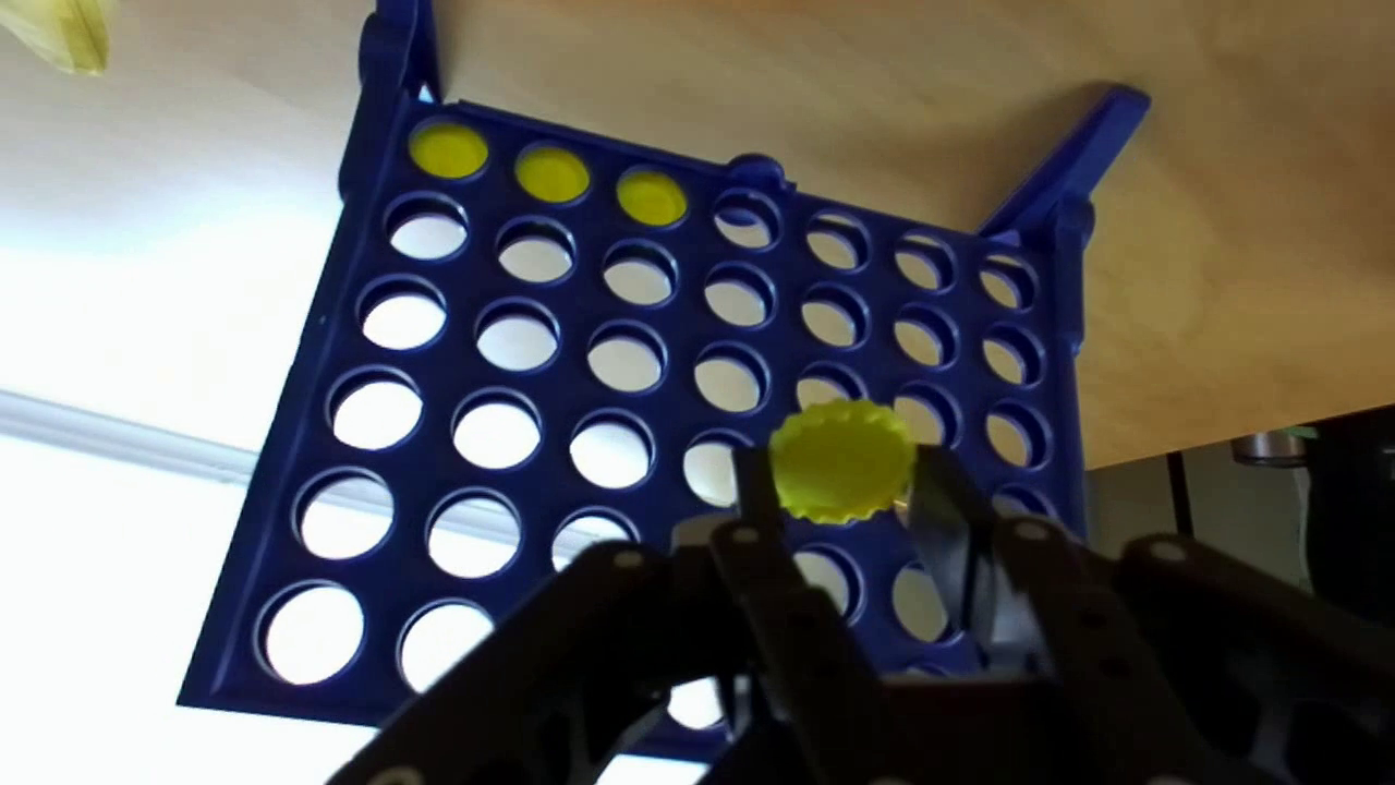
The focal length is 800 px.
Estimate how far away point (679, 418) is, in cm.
25.6
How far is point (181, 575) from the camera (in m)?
0.59
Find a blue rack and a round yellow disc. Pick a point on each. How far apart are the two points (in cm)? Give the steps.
Blue rack: pixel (1029, 241), depth ≈ 33.2 cm
Round yellow disc: pixel (549, 170), depth ≈ 27.7 cm
Difference in the image plane ≈ 18.9 cm
Depth difference = 33.2 − 27.7 = 5.5 cm
Straight-line distance = √(difference in the image plane² + depth difference²) = √(18.9² + 5.5²) = 19.7 cm
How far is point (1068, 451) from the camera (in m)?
0.28
